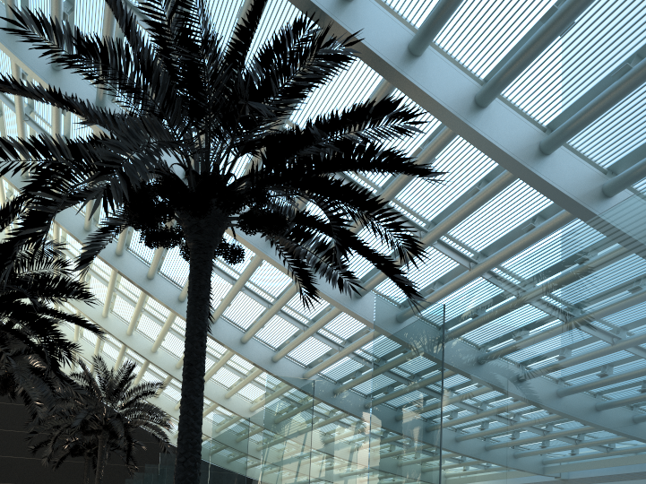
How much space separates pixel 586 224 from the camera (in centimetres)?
404

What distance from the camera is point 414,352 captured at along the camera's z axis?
17.0 feet

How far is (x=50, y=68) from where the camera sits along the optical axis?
48.3 feet

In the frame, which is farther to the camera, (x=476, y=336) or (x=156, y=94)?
(x=156, y=94)

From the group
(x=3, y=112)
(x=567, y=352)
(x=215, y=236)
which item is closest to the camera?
(x=567, y=352)

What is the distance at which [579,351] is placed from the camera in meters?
3.86

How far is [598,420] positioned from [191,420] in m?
5.08

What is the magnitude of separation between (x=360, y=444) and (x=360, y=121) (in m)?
3.22

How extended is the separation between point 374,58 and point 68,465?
102 ft

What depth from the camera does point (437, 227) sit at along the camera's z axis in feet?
39.7

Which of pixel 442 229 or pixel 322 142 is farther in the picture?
pixel 442 229

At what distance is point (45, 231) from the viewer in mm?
7027

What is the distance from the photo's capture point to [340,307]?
596 inches

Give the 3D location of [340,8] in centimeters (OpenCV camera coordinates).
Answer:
(18, -250, 947)

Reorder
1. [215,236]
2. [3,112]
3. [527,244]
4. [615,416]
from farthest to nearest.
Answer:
[3,112]
[527,244]
[215,236]
[615,416]

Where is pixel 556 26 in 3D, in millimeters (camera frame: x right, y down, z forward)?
(2276, -2028, 8352)

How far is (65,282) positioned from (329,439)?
8.42 meters

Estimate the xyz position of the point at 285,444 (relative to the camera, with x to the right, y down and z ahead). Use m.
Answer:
(-0.37, 1.98, 7.56)

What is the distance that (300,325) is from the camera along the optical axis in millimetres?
17987

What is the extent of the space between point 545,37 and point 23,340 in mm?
9995

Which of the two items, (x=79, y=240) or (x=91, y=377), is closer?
(x=79, y=240)

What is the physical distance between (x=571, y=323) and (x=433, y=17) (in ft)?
18.9

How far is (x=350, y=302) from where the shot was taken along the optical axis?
1508 centimetres
